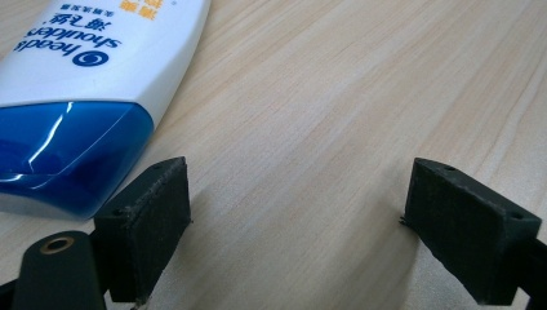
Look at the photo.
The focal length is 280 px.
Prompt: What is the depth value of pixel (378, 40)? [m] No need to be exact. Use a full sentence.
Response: The photo places pixel (378, 40) at a depth of 0.15 m.

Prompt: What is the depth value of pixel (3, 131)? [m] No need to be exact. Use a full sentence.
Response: The photo places pixel (3, 131) at a depth of 0.08 m.

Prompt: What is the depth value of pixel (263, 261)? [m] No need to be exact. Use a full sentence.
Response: The photo places pixel (263, 261) at a depth of 0.10 m.

